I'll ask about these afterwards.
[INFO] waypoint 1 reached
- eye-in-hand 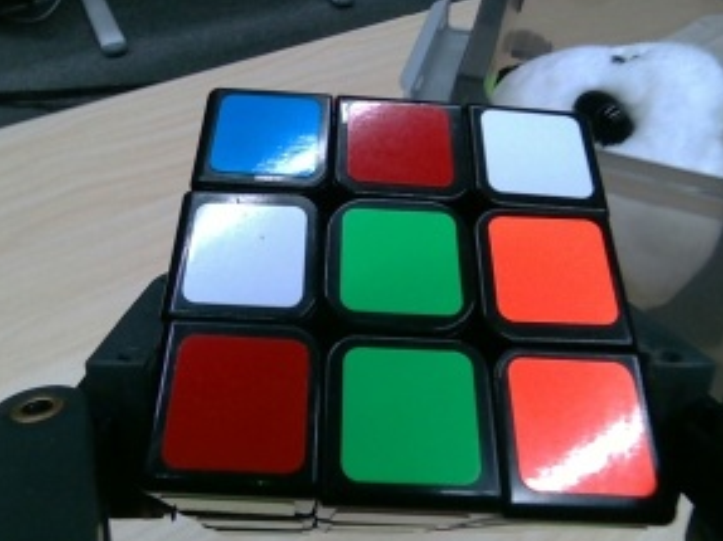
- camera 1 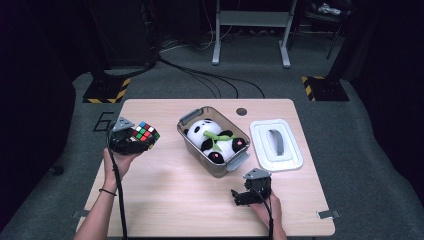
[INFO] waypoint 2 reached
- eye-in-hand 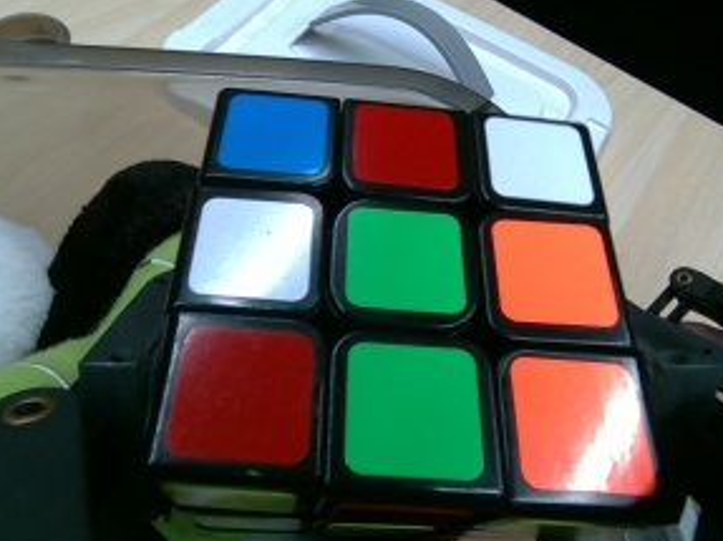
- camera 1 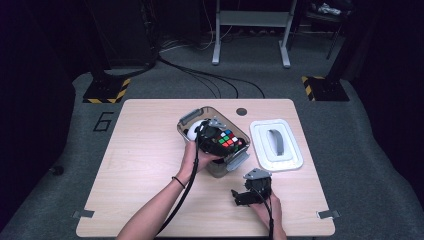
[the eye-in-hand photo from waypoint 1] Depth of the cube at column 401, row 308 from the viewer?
7.2 cm
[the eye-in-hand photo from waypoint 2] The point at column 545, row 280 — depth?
7.8 cm
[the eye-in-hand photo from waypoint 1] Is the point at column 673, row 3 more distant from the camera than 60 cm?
no
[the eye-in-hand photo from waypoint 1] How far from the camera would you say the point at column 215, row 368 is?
6.6 cm
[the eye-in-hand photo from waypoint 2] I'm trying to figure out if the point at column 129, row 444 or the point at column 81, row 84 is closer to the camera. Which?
the point at column 129, row 444
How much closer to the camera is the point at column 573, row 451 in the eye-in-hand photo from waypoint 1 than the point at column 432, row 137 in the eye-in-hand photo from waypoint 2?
2.4 cm
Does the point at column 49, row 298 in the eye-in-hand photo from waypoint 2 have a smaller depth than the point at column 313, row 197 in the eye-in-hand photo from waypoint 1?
no
